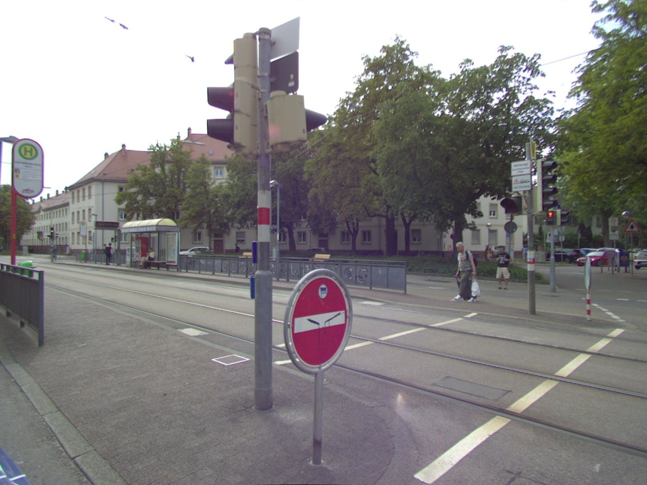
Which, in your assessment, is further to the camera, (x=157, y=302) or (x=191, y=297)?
(x=191, y=297)

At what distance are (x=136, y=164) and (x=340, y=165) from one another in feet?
115

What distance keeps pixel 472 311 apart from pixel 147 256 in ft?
70.8

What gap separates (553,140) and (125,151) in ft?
185

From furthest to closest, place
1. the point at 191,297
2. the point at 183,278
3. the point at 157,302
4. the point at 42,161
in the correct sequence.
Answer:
the point at 183,278
the point at 191,297
the point at 157,302
the point at 42,161

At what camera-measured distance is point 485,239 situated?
47888 millimetres

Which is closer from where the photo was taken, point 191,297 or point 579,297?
point 191,297

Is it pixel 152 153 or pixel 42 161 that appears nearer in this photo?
pixel 42 161

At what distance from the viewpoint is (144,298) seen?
35.4ft

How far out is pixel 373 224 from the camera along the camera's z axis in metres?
51.1

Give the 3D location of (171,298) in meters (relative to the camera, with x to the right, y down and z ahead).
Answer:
(-4.12, 1.48, 10.77)

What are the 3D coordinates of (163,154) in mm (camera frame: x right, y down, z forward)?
(-20439, -10943, 50537)

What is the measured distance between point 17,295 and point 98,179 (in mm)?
52831

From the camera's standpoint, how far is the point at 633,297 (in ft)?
43.7

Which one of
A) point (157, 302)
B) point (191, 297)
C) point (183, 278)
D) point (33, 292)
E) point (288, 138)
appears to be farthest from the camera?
point (183, 278)

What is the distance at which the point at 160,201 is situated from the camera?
49.4m

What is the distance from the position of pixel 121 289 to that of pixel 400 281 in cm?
915

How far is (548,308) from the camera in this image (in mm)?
9632

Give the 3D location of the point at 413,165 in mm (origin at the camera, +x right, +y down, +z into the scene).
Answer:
(4216, -3507, 19107)

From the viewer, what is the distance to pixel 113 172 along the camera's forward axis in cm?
5431

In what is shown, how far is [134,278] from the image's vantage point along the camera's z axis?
17779 millimetres

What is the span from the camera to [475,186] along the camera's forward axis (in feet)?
69.9

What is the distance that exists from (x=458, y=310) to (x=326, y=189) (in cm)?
2047
